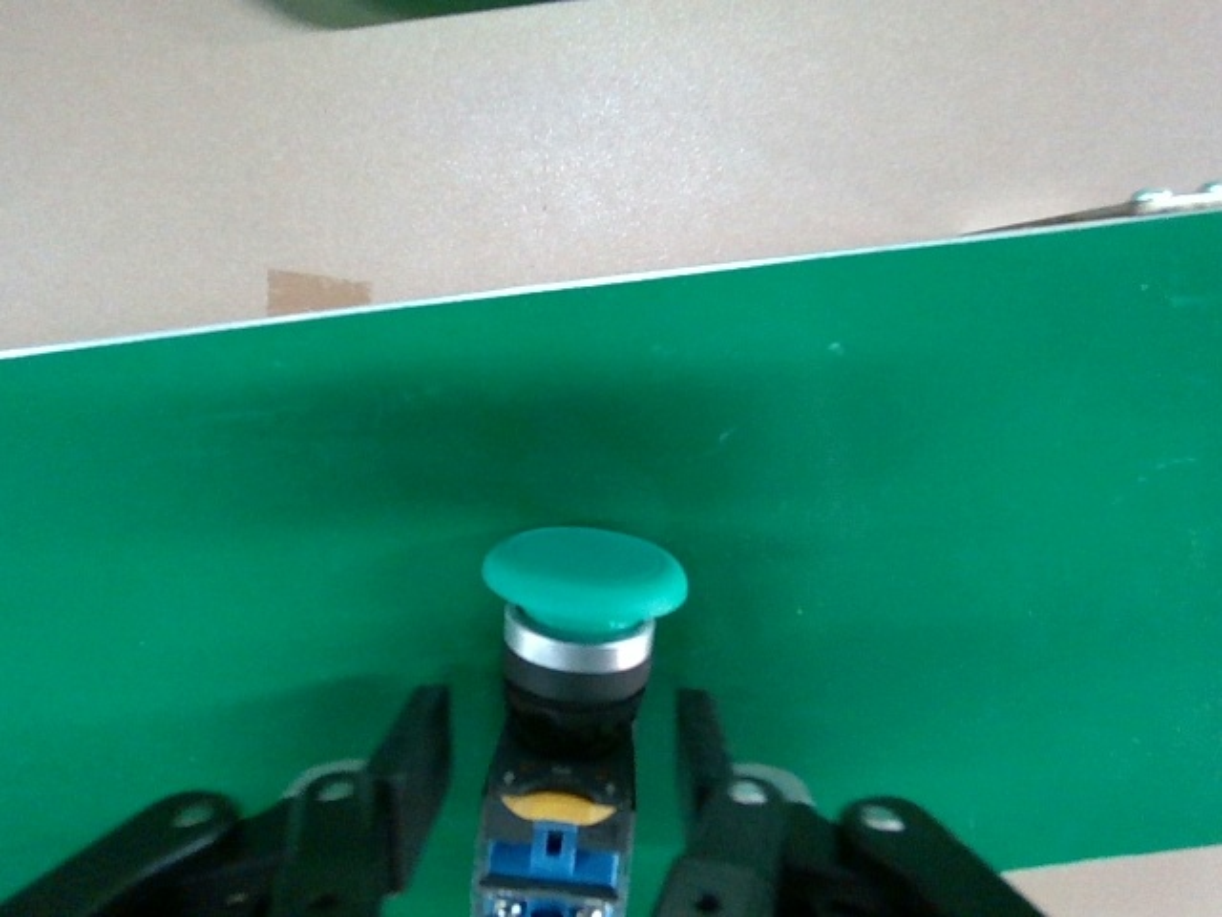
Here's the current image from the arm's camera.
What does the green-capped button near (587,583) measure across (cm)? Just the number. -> 3.7
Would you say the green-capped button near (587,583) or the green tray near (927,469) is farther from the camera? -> green tray
